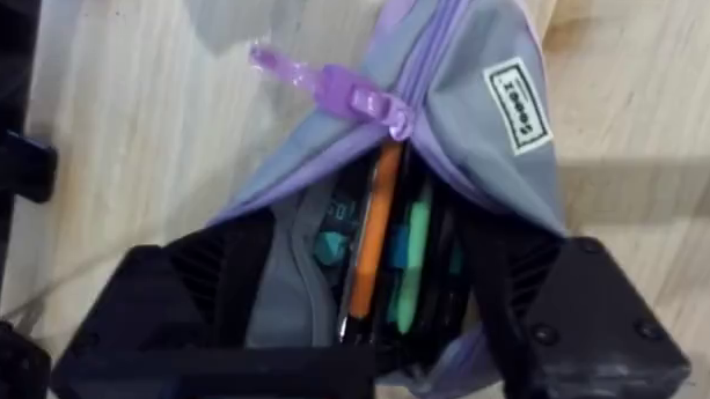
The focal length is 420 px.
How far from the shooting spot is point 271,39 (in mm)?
265

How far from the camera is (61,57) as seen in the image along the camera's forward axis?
12.80 inches

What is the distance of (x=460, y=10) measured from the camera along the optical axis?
18.8 cm

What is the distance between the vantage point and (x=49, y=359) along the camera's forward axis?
36.0 centimetres

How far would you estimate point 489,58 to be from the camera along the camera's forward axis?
18.5cm

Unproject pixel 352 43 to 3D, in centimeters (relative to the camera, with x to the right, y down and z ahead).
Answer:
(-0.1, -9.2, 24.7)

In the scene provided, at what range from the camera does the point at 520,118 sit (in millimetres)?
186

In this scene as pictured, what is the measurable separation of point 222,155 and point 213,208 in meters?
0.037

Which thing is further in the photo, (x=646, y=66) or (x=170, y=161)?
(x=170, y=161)

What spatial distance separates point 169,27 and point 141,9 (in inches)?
1.09

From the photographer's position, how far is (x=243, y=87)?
27.4 cm

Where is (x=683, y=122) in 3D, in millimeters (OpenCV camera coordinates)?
(155, -37, 196)

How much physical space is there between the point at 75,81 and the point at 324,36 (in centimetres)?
20.6

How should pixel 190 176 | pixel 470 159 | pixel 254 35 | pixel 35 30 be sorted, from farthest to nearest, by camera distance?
1. pixel 35 30
2. pixel 190 176
3. pixel 254 35
4. pixel 470 159

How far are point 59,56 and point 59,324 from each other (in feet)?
0.709

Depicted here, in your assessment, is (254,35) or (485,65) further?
(254,35)

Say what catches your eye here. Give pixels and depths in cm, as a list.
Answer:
- orange pen (374, 230): 20.8 cm

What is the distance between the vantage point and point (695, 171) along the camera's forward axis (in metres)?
0.197
